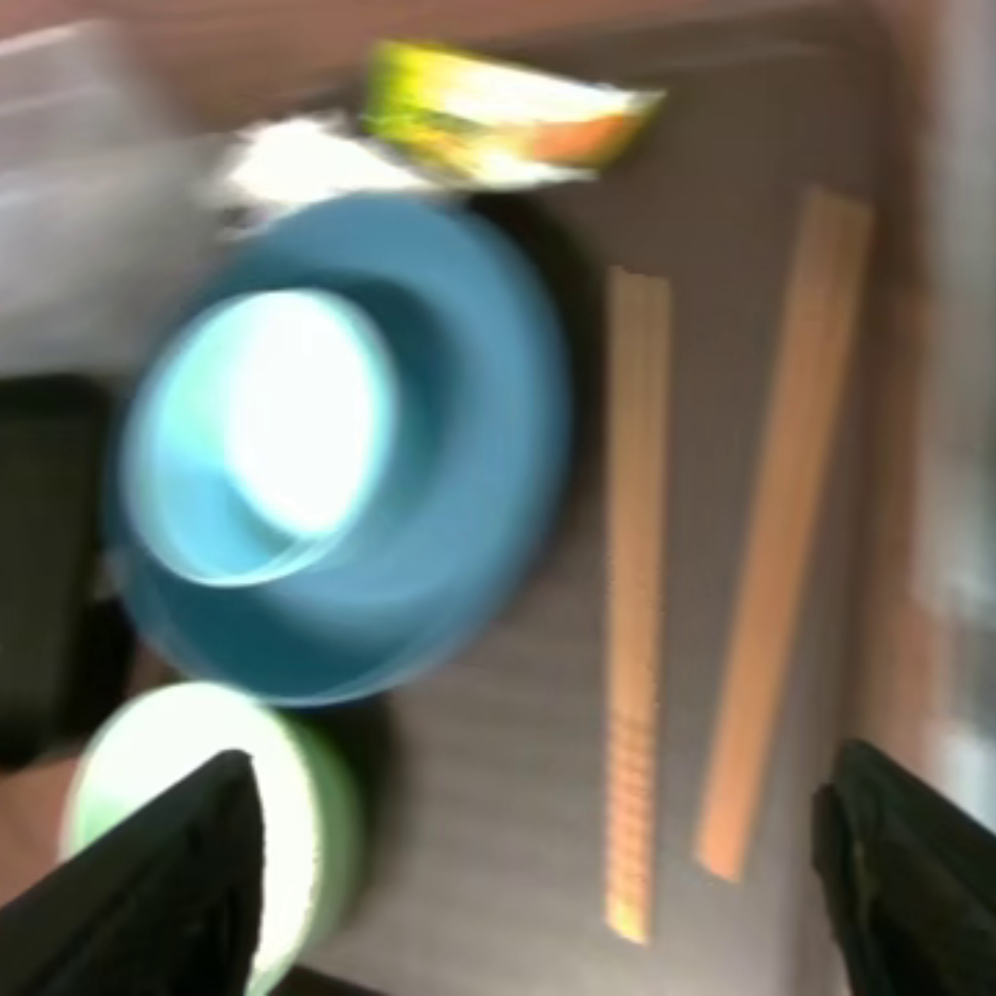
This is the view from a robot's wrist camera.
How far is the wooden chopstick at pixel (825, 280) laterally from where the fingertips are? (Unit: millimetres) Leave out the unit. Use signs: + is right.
106
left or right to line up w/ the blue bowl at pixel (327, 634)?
left
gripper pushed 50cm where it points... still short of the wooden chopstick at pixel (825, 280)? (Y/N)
N.
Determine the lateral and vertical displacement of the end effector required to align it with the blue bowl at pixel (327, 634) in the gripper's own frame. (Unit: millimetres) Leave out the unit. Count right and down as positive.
-80, 129
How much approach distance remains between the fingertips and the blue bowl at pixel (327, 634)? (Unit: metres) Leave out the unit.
0.230
